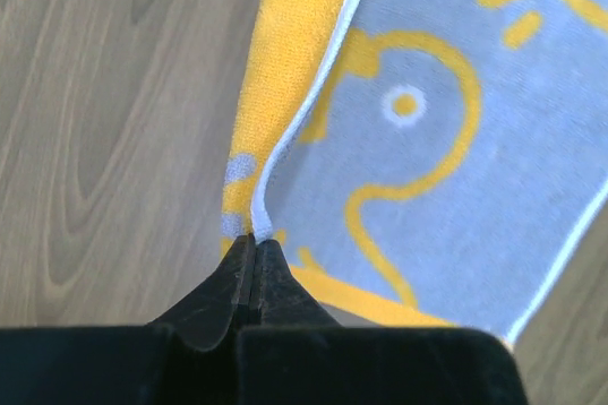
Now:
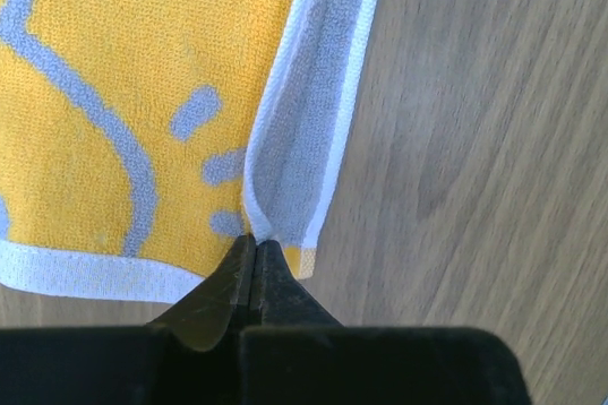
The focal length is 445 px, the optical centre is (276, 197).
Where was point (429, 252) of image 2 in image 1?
[598, 364]
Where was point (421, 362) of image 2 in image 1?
on the gripper
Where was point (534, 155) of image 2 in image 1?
out of view
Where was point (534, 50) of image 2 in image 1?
out of view
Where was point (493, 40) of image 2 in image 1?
out of view
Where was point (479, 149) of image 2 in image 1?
out of view
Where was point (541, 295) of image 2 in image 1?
out of view
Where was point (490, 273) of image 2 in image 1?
out of view
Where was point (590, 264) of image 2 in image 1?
out of view
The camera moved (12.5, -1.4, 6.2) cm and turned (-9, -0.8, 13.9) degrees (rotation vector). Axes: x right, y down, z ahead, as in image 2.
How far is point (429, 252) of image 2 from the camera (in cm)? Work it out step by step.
Match in image 1: (598, 364)
Lens distortion: small
With the camera's turn undone = (598, 364) rotated by (9, 0.8, -13.9) degrees = (619, 210)
Shift in x = 619 - 429 = 190 px
Pixels from centre = 619 - 276 = 343 px
Depth = (focal length × move right - pixels from centre × move ahead) / shift = (445 × 12.5 - 343 × 6.2) / 190 = (5562.5 - 2126.6) / 190 = 3435.9 / 190 = 18.1 cm
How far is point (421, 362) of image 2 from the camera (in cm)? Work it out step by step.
Match in image 1: it moves with the camera, so can't triangulate
Estimated depth ≈ 3.2 cm
